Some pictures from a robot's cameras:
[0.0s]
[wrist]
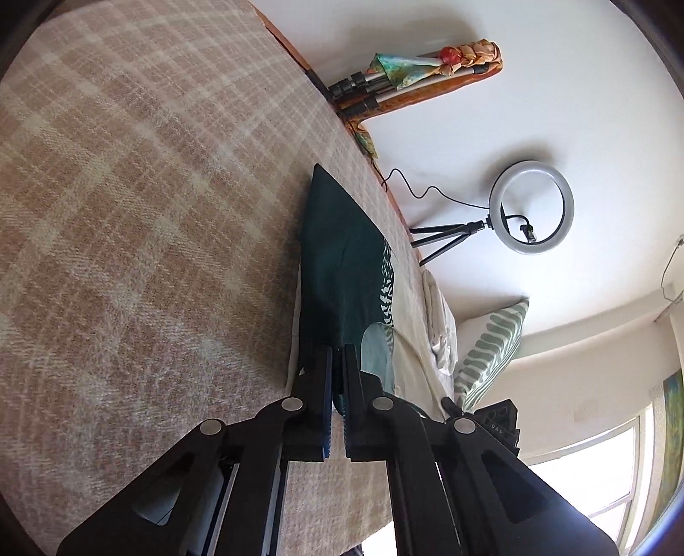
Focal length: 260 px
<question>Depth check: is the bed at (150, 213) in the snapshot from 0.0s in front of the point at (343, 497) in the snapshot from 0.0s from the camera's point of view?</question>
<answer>yes</answer>
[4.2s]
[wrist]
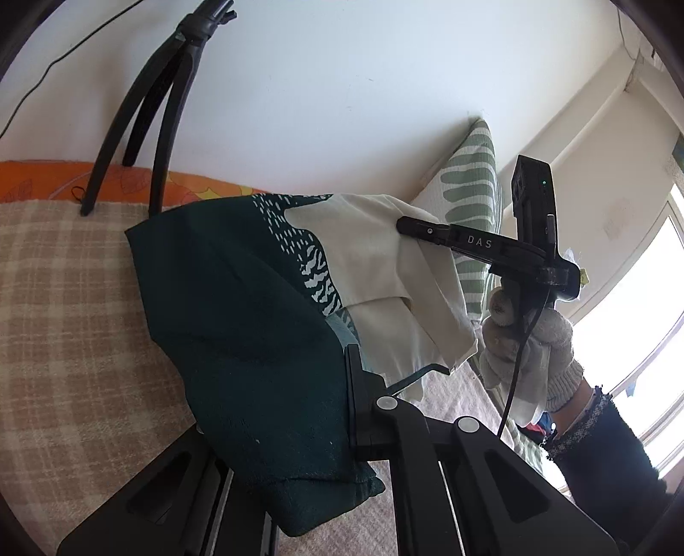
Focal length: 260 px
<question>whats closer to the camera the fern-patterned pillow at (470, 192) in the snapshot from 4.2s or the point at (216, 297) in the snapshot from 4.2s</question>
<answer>the point at (216, 297) in the snapshot from 4.2s</answer>
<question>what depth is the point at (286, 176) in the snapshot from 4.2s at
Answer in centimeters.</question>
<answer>39.3 cm</answer>
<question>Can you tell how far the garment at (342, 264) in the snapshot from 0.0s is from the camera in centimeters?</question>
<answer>20.7 cm</answer>
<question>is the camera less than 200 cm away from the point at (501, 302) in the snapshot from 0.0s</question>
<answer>yes</answer>
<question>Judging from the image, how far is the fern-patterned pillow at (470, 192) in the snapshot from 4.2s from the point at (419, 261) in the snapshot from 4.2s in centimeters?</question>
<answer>40.5 cm</answer>
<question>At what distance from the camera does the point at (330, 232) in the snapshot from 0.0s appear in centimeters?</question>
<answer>21.3 cm</answer>
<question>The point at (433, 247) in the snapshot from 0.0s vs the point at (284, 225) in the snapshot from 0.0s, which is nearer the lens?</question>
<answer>the point at (284, 225) in the snapshot from 0.0s</answer>
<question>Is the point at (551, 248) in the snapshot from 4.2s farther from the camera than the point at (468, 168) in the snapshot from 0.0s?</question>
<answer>no</answer>
